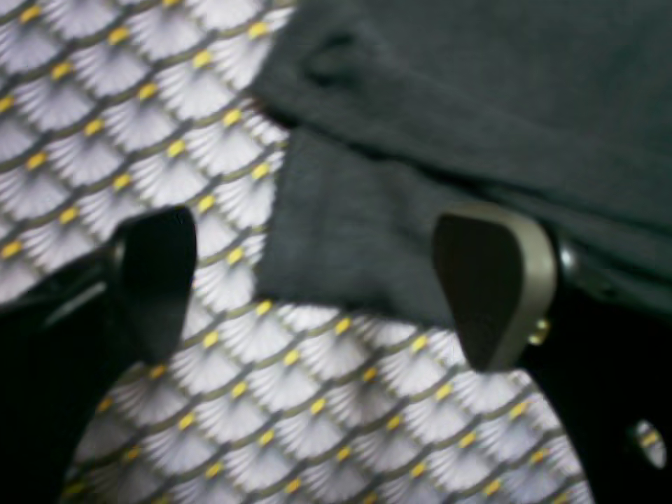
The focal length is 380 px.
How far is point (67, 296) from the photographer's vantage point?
2.52 inches

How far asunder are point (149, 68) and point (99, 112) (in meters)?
0.030

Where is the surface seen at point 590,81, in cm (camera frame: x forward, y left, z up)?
(18.4, -12.1, 8.1)

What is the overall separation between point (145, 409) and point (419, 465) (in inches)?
5.35

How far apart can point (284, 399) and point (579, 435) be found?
0.137 metres

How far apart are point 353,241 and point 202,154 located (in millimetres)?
80

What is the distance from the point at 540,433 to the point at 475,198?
123 mm

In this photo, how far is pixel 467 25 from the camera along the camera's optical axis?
178mm

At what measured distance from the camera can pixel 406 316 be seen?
182mm

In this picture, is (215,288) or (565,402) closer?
(565,402)

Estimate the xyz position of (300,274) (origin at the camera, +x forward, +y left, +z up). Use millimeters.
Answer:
(177, 17, -10)

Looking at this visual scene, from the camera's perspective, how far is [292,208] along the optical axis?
17.7cm

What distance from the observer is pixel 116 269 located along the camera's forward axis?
0.229ft

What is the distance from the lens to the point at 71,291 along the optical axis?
0.065 metres

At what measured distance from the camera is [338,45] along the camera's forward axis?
17.5 centimetres

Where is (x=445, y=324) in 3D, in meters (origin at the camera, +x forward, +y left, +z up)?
(0.184, -0.053, -0.035)

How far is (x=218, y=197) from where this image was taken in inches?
6.83

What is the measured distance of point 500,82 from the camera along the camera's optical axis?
0.181 m

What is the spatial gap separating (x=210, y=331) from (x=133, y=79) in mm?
119

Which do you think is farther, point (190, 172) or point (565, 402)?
point (190, 172)
